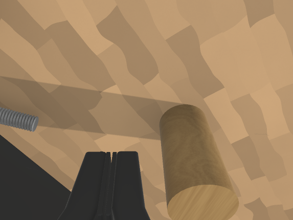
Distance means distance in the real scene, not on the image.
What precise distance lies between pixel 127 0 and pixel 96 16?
2.0cm

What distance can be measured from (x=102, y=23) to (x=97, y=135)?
0.289 feet

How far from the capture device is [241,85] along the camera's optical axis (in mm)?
167

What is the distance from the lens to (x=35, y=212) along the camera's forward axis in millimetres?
248

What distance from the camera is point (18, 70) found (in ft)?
0.521

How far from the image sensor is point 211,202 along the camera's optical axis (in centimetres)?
12.2

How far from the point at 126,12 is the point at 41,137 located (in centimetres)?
12.1

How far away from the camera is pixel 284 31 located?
14.7 cm

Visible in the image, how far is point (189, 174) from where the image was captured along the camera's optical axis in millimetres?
121

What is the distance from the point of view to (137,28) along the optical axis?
0.475ft

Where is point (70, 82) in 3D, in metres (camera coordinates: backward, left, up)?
(-0.164, 0.053, 0.019)

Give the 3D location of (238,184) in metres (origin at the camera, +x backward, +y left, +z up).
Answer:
(-0.225, -0.087, -0.070)

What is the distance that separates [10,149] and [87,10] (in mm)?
137

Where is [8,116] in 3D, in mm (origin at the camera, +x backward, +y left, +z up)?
(-163, 96, -4)

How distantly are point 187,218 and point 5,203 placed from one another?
20.2cm

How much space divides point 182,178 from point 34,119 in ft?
0.368

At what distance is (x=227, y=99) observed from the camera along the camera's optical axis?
173 mm

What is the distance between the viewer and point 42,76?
0.161m
